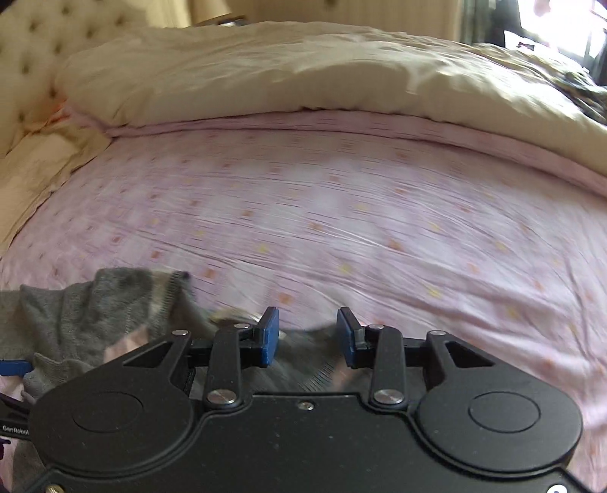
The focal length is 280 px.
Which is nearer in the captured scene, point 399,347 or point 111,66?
point 399,347

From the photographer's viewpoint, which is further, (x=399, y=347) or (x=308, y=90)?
(x=308, y=90)

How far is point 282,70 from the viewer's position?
1.312 feet

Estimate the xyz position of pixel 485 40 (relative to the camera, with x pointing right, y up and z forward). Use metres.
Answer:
(1.136, 1.346, 1.166)

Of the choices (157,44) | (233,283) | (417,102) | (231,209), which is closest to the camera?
(233,283)

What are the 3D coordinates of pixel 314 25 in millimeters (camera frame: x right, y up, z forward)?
(19, 732, 712)

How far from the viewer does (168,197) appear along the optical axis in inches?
14.08

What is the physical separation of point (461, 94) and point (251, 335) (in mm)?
449

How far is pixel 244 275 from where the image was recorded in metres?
0.262

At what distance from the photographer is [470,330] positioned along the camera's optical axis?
206 mm

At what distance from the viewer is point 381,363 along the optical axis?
0.072m

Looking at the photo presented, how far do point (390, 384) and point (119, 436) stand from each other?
0.206 feet

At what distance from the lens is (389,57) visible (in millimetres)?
393

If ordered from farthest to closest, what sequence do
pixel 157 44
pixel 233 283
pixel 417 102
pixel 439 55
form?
pixel 157 44 > pixel 439 55 > pixel 417 102 > pixel 233 283

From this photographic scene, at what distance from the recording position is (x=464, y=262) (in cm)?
25.1

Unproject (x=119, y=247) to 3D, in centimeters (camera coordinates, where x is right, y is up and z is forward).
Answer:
(-24.1, 0.3, 30.3)

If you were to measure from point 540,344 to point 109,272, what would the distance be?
437 millimetres

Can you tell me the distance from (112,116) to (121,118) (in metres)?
0.038

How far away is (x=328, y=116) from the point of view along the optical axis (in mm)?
428

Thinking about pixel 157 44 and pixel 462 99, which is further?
pixel 157 44

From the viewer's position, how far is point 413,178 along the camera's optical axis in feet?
1.113

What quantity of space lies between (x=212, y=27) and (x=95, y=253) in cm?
99.2

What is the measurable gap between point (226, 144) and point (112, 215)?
0.219 m
